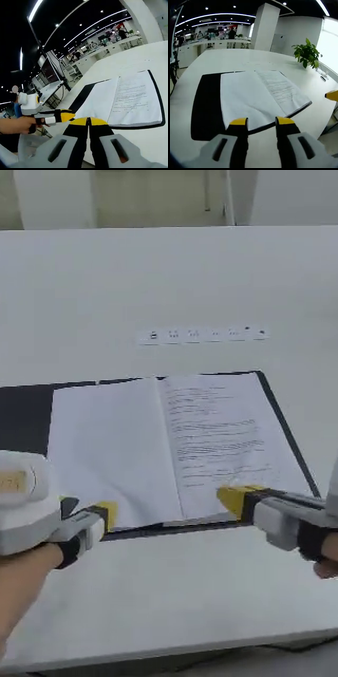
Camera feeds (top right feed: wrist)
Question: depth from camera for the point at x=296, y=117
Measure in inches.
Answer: Maybe 8.2 in.

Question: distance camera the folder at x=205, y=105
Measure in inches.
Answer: The folder at x=205, y=105 sits about 7.8 in away.

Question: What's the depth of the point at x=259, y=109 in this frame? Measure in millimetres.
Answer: The depth is 219 mm.

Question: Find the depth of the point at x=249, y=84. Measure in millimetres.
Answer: Around 314 mm.

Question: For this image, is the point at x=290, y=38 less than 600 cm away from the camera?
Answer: Yes

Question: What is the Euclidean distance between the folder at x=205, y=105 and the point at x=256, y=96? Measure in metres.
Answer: Close to 0.184 m.

